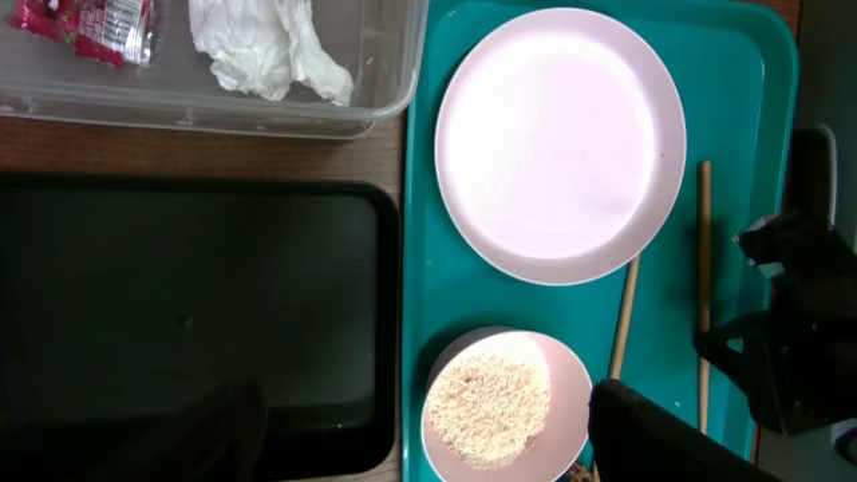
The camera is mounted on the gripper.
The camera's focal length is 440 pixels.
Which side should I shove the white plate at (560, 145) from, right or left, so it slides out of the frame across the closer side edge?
left

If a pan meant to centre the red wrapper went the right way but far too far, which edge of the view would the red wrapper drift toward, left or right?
right

